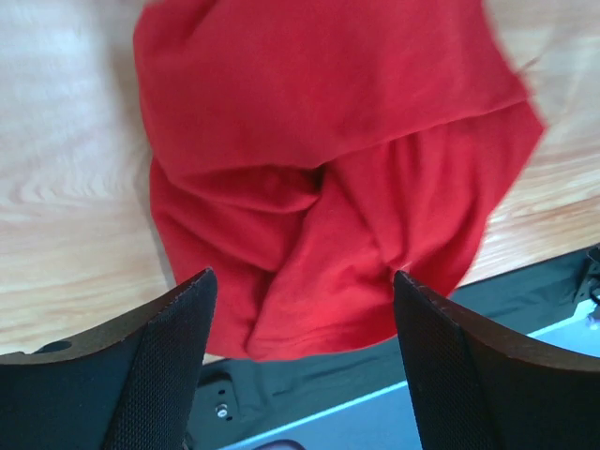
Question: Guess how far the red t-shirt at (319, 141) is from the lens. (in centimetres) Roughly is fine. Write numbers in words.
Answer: Eighteen centimetres

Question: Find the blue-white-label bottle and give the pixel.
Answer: Not in the image

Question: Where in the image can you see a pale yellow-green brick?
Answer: Not visible

